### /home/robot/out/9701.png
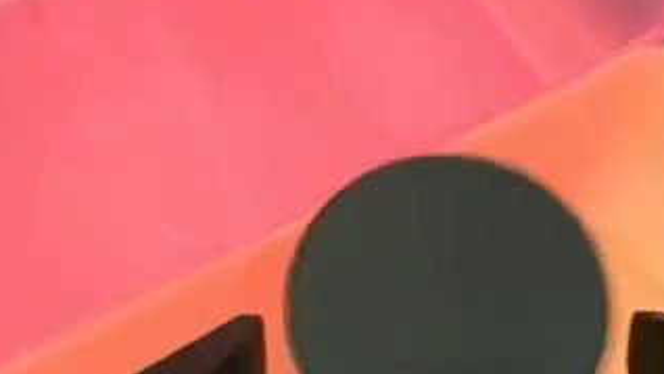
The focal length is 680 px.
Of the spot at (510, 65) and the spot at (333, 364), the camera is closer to the spot at (333, 364).
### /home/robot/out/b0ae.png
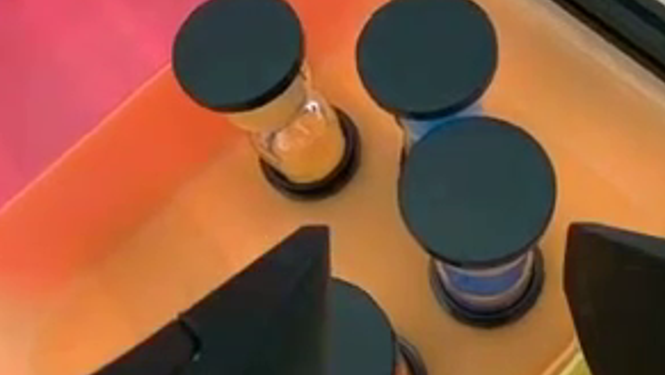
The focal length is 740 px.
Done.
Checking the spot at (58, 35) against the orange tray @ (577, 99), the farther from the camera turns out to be the spot at (58, 35).
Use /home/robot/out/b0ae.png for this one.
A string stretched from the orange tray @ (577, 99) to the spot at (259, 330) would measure 0.249 m.
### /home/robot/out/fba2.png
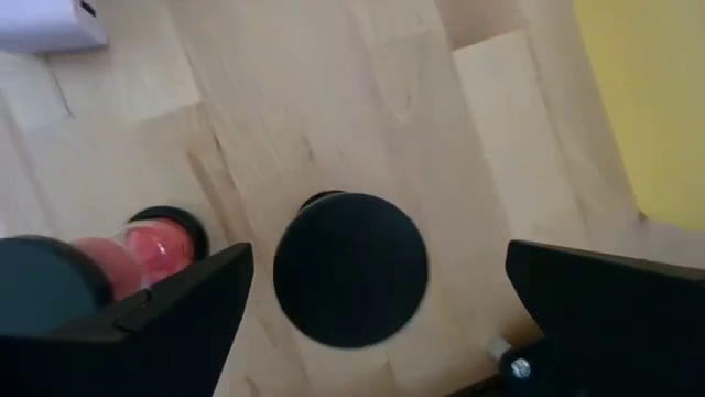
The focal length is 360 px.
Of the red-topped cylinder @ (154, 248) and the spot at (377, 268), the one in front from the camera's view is the spot at (377, 268).
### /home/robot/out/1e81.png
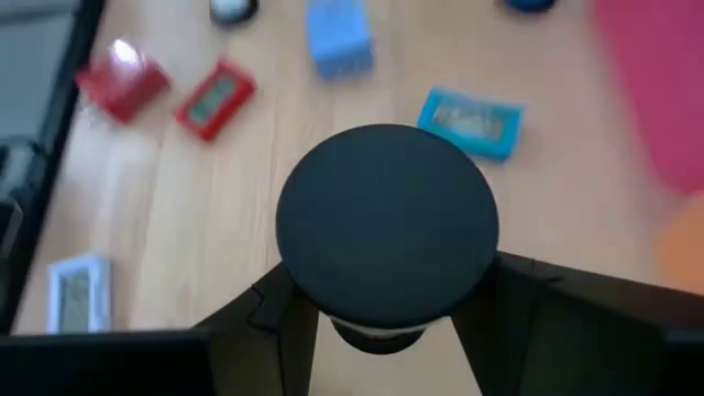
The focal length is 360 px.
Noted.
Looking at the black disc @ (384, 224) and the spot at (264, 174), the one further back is the spot at (264, 174).
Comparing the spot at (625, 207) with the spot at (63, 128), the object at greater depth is the spot at (63, 128).
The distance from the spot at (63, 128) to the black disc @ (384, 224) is 0.359 m.
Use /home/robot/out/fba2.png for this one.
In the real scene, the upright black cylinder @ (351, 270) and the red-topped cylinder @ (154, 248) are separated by 0.103 m, point to point.
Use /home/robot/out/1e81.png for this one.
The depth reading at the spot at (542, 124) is 0.243 m.
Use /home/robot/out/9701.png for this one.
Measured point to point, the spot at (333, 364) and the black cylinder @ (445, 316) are 0.017 m apart.
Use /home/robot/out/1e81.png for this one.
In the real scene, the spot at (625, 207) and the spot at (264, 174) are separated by 0.237 m, point to point.
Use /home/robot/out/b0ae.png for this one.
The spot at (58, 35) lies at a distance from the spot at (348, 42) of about 0.163 m.
